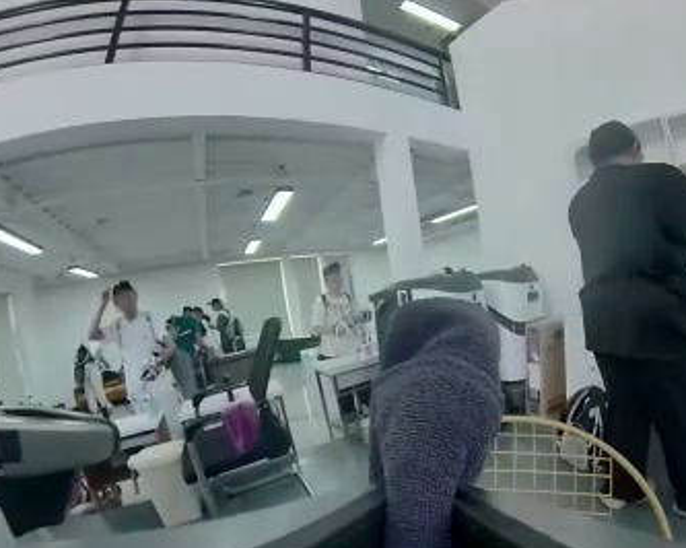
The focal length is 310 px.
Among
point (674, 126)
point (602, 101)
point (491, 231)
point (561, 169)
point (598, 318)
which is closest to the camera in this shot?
point (598, 318)

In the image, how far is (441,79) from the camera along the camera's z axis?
3177 mm

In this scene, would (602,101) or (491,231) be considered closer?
(602,101)

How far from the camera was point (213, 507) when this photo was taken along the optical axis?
1143 mm

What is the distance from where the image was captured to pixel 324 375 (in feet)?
8.343

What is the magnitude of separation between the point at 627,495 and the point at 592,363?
833 mm

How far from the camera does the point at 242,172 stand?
3.604 meters

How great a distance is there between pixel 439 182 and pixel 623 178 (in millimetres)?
3982

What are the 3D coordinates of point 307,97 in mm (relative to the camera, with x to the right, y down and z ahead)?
(-303, -1334, 2351)

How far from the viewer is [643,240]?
686mm

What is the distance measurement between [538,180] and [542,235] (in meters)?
0.455

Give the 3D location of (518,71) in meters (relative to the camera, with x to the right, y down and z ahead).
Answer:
(1.382, -1.833, 2.274)

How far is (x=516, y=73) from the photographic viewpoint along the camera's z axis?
2295 mm

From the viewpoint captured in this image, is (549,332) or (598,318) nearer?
(598,318)

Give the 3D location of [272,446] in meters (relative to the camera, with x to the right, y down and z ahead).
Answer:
(-0.341, 0.744, 1.280)

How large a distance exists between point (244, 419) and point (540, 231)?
239.3cm

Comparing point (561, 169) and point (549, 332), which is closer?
point (549, 332)

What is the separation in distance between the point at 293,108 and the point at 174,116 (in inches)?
32.32

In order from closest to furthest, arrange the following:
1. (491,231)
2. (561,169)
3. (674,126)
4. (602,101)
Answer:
(674,126)
(602,101)
(561,169)
(491,231)

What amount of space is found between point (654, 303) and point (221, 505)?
7.375 ft

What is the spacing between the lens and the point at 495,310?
203.8 cm

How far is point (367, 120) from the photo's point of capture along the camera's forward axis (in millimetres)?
2542

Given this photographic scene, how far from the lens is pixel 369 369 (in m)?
2.469
